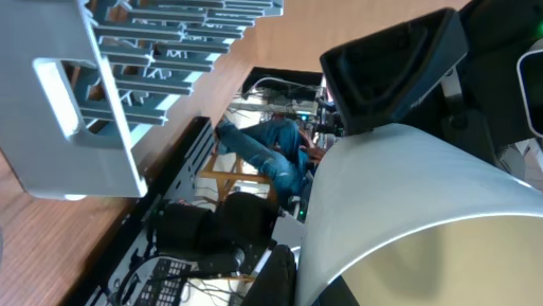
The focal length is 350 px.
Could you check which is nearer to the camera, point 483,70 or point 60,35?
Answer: Point 483,70
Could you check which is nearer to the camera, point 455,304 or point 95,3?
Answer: Point 455,304
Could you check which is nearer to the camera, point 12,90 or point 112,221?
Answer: Point 12,90
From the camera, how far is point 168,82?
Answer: 13.5in
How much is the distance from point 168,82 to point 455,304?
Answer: 12.1in
